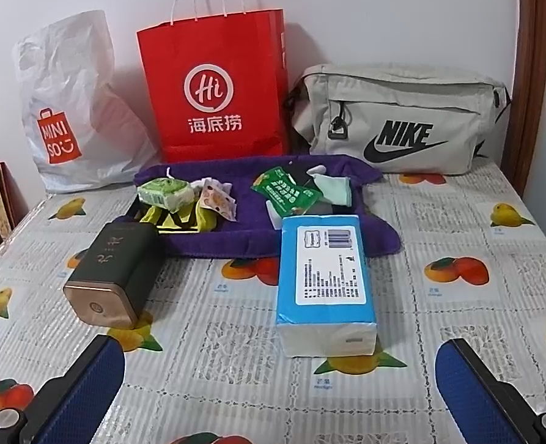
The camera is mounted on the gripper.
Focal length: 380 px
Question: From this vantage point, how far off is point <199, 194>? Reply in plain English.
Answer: It's roughly 55.2 cm from the lens.

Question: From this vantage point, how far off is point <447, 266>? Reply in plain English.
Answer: Around 42.9 cm.

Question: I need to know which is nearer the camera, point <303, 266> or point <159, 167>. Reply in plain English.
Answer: That would be point <303, 266>.

